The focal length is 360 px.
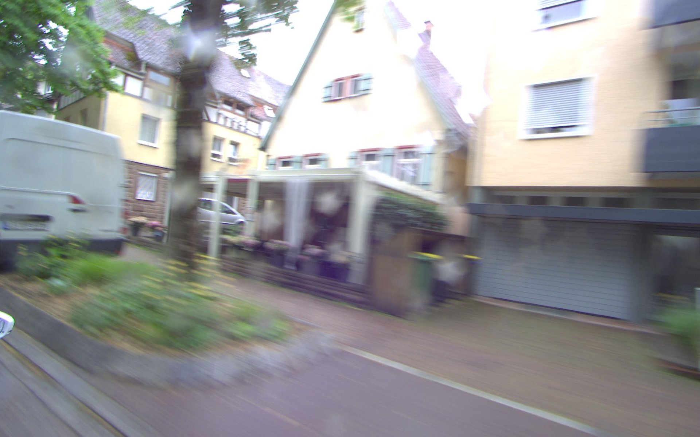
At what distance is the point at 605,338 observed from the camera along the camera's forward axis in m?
6.43

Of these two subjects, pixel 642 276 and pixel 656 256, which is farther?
pixel 656 256

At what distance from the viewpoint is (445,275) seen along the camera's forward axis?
7.74 meters

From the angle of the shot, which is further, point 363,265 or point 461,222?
point 461,222

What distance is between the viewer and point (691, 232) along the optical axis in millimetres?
8198

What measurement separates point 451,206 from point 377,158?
9.57ft

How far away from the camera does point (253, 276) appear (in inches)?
314

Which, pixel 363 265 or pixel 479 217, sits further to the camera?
pixel 479 217

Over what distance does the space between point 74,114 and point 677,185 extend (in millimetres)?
23805

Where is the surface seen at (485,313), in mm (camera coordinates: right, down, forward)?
(2823, 1721, 7599)

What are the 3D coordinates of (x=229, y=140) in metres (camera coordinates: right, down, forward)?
(-6.91, -4.81, 20.45)

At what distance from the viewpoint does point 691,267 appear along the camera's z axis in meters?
8.13

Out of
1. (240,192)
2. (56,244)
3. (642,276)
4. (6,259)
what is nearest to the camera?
(6,259)

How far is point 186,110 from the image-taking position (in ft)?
14.4

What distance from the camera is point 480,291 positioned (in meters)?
10.0

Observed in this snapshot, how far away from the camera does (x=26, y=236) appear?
5359mm

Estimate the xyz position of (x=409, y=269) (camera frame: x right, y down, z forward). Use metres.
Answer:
(0.99, 0.67, 6.11)

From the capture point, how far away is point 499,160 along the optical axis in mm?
9794

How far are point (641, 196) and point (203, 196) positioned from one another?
29.9 feet

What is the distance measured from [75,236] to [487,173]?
934 cm

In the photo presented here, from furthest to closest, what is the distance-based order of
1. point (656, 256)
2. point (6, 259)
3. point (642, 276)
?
point (656, 256) > point (642, 276) > point (6, 259)

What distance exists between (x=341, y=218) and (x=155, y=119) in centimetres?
1160

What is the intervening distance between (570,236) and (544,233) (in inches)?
22.8
